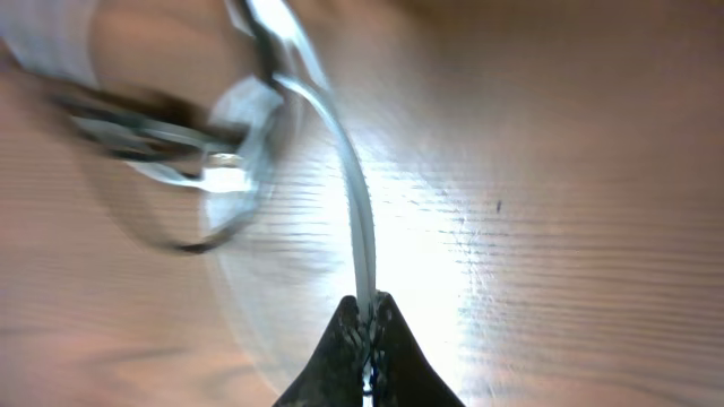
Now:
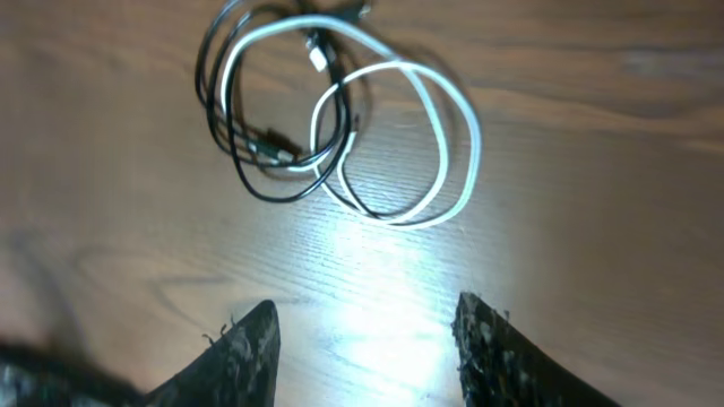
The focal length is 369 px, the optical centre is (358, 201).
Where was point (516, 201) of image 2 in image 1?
[675, 158]
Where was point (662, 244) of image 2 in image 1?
out of view
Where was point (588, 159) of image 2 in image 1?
out of view
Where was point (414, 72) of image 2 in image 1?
out of view
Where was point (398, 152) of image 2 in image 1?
[414, 100]
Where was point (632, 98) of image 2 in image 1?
out of view
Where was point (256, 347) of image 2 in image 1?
on the gripper
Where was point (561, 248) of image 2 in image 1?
out of view
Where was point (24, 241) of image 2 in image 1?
out of view
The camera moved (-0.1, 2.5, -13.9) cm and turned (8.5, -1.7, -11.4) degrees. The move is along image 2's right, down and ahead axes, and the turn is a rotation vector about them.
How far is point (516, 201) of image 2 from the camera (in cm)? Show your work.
In image 1: (675, 158)
Lens distortion: small
With the camera's turn undone = (675, 158) rotated by (-8.5, 1.7, 11.4) degrees = (693, 279)
Disparity in x = 693 − 516 = 177 px
Pixels from centre = 693 − 358 = 335 px
Depth = (focal length × move right − pixels from centre × move ahead) ÷ disparity = (369 × (-0.1) − 335 × (-13.9)) ÷ 177 = (-36.9 − (-4656.5)) ÷ 177 = 4619.6 ÷ 177 = 26.1 cm
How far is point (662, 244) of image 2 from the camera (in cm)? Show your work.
In image 1: out of view, so can't triangulate
Depth by eye ≈ 24.1 cm
